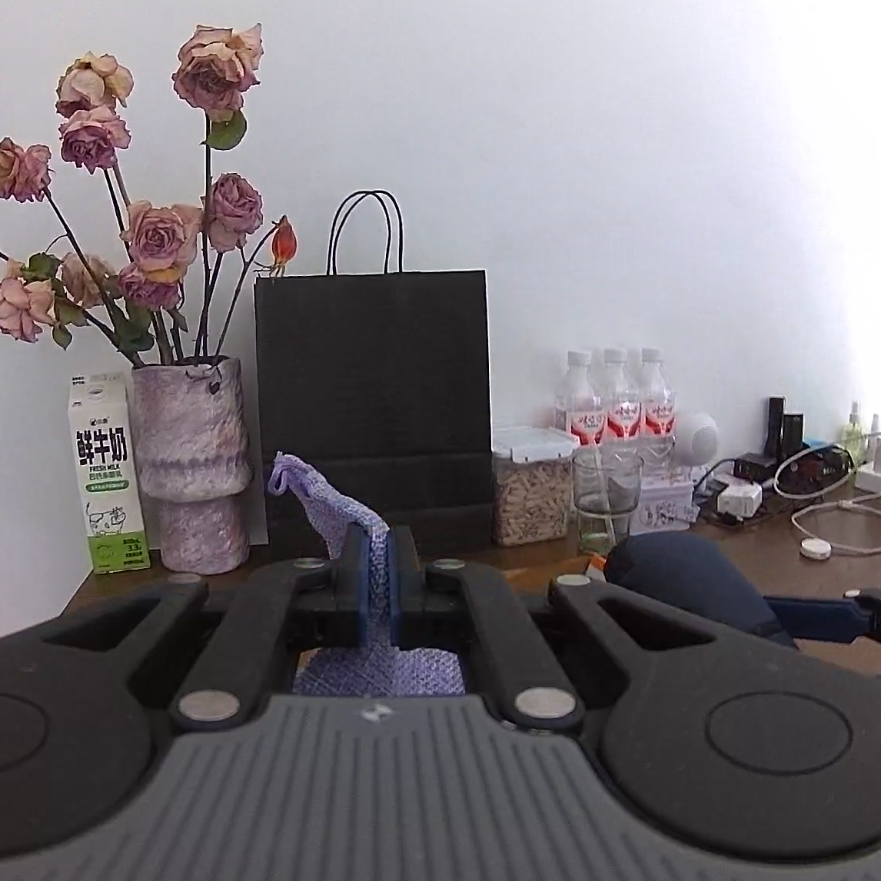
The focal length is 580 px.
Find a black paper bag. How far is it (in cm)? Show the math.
Pixel: (373, 369)
Opposite edges: (260, 420), (489, 412)
Apparent span = sqrt((489 - 260)^2 + (420 - 412)^2) = 229 px
Physical span: about 25.0 cm
Distance from the camera = focal length * physical span / apparent span = 580 * 25.0 / 229 = 63.3 cm
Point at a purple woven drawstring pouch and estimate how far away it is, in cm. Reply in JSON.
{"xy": [377, 667], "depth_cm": 11.4}
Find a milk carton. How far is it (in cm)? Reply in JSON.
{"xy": [99, 397], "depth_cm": 60.1}
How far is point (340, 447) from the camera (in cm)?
62.2
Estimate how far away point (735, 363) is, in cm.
80.5
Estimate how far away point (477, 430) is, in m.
0.63
